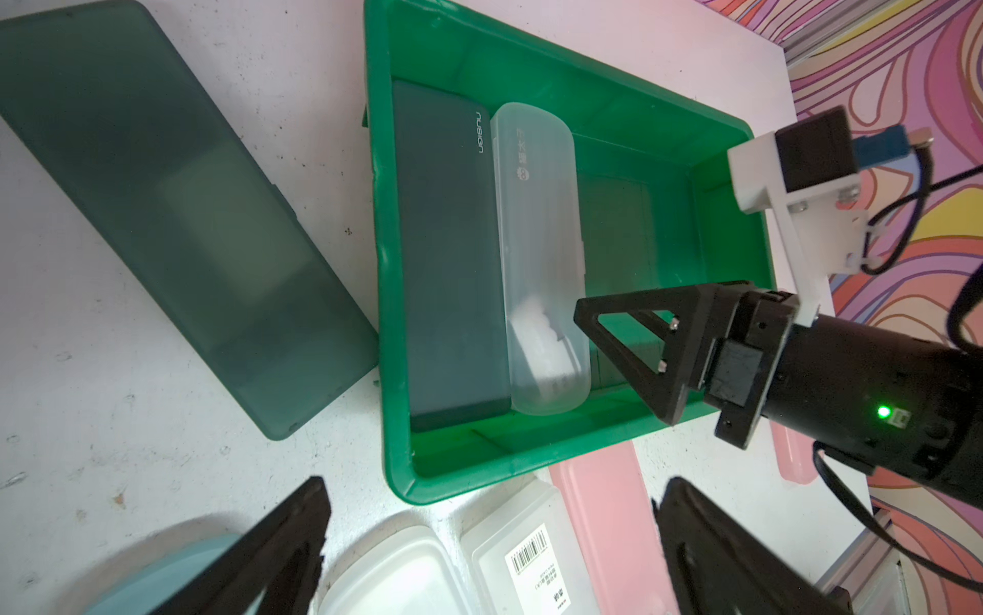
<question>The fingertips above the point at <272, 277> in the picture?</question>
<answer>No.</answer>
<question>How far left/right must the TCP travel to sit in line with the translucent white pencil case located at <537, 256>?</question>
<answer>Roughly 0.032 m to the right.</answer>
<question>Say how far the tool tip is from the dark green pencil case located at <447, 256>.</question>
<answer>The fingertips are 0.141 m from the dark green pencil case located at <447, 256>.</answer>
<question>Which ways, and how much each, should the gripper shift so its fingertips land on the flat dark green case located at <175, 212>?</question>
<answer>Go 0.146 m to the left, 0.051 m up and 0.096 m forward.</answer>
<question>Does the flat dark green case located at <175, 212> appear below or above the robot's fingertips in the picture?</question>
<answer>In the picture, the flat dark green case located at <175, 212> is above the robot's fingertips.</answer>
